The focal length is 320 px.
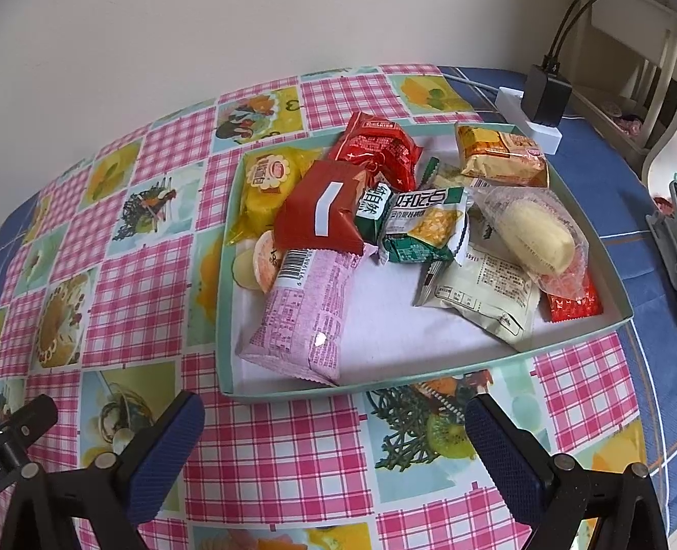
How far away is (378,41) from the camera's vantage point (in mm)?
394

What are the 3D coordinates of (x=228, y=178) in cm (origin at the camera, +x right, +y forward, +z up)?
(-11.7, 31.3, 10.5)

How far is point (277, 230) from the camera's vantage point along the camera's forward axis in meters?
0.198

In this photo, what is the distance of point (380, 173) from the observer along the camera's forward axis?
0.263m

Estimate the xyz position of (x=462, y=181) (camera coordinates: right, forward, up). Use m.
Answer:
(0.103, 0.242, 0.080)

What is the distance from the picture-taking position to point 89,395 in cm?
19.9

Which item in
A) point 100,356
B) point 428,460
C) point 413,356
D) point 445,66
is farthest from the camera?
point 445,66

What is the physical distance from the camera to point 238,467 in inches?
6.48

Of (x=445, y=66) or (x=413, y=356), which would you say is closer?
(x=413, y=356)

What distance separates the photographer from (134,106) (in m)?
0.394

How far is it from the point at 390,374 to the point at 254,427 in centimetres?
9.4

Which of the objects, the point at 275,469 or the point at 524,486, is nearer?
the point at 524,486

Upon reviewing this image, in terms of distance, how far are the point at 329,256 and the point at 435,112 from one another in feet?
0.920

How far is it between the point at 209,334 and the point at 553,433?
254 mm

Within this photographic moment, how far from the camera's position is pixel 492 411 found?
85 millimetres

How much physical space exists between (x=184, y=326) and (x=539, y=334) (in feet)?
0.875

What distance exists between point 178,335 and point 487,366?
0.724 ft

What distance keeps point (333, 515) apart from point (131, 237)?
328 mm

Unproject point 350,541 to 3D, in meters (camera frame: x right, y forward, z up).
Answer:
(0.008, 0.133, -0.153)

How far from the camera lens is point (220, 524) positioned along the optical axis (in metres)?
0.141

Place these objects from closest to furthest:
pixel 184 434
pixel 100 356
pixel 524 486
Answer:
pixel 524 486
pixel 184 434
pixel 100 356

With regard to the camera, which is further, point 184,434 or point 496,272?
point 496,272

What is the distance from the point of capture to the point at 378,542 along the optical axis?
0.131m
